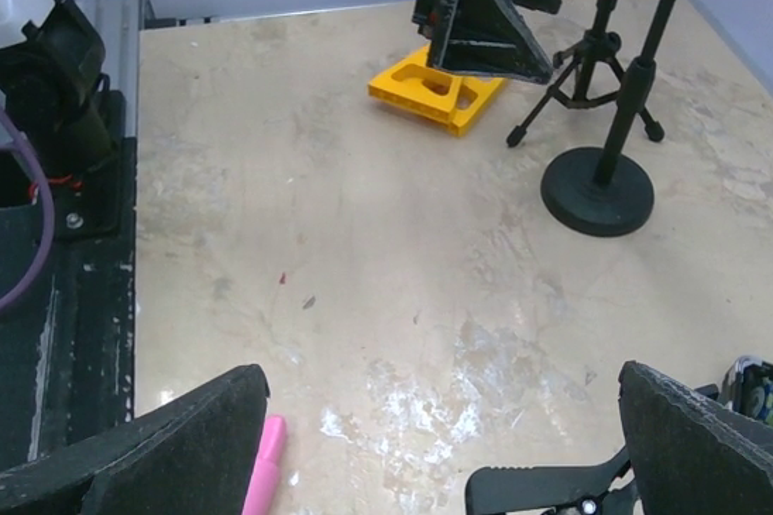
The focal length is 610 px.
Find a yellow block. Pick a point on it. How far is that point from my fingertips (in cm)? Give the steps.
Where the fingertips would meet: at (437, 411), depth: about 14.8 cm
Yellow block: at (440, 96), depth: about 63.2 cm
Ahead = object depth - fingertip depth = 63.2 - 14.8 = 48.4 cm
Right of the fingertips: about -0.3 cm
Down from the fingertips: about -23.9 cm
Distance = sqrt(ahead^2 + right^2 + down^2) = sqrt(48.4^2 + (-0.3)^2 + (-23.9)^2) = 54.0 cm
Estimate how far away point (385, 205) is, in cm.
58.3
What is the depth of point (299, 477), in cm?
43.3
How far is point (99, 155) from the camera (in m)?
0.560
